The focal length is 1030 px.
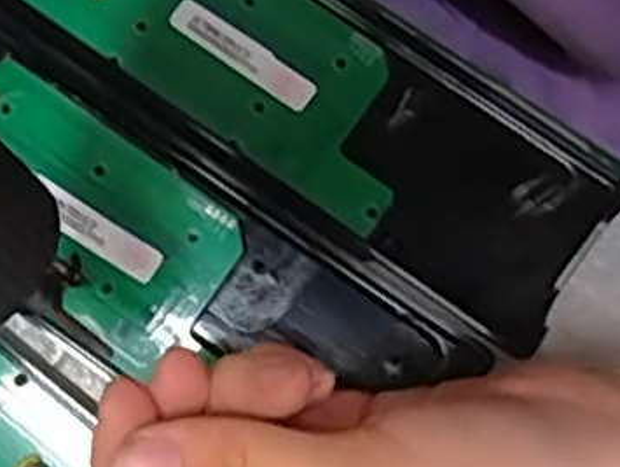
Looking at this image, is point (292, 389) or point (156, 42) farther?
point (156, 42)

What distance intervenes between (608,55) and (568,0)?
0.03m

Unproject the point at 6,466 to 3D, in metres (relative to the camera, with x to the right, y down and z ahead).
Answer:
(-0.084, 0.064, 0.283)

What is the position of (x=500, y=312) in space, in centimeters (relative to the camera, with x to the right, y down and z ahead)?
(5.4, 2.2, 30.4)

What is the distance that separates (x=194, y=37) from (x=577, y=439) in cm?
16.1

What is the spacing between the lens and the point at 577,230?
0.31 meters

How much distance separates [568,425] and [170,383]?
0.09 m

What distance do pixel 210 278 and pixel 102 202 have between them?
0.04 metres

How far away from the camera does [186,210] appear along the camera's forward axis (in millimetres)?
295

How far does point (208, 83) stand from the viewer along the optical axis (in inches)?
11.95

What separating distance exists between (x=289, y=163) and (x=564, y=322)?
93 mm

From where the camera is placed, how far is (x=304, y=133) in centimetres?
30.3

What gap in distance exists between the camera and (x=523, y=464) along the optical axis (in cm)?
20.8

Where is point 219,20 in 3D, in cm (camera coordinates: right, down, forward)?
(-2.8, -6.5, 30.6)

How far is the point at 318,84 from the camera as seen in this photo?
305mm

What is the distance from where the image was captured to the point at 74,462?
0.936ft

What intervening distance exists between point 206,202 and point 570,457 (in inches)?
5.08

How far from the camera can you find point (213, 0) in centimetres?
30.9

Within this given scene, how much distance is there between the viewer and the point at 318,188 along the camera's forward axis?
0.985 ft

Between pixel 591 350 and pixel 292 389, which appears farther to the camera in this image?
pixel 591 350
